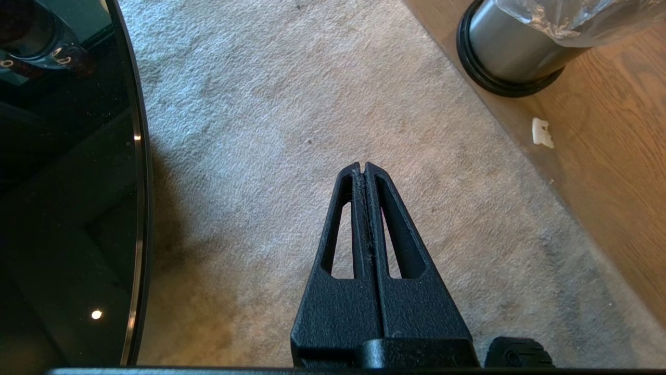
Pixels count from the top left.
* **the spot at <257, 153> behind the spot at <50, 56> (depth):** 17.2 inches
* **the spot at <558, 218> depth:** 26.0 inches
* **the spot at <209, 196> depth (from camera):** 25.7 inches
